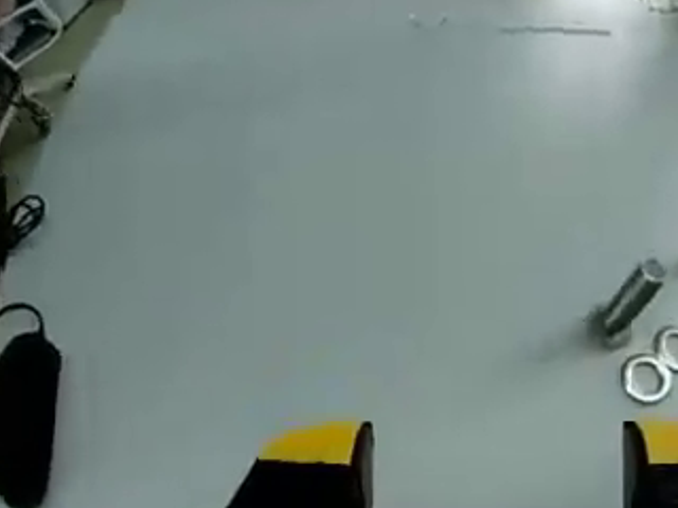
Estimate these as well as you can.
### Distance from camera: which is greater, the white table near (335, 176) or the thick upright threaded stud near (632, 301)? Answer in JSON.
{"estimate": "white table"}

